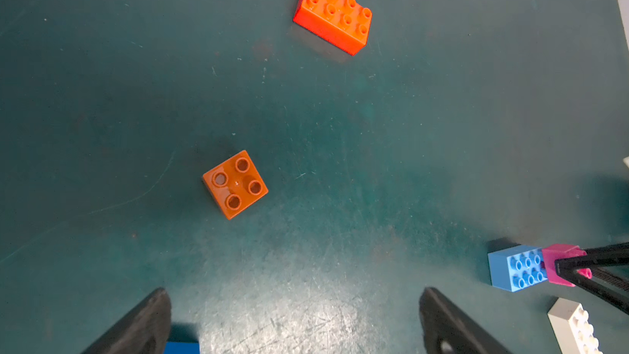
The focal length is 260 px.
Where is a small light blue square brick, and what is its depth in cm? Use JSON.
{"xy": [516, 263], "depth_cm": 24.7}
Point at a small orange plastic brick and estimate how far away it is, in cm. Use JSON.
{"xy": [330, 13], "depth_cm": 20.7}
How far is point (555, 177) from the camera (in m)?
0.33
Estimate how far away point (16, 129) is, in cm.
14.0
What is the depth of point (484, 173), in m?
0.28
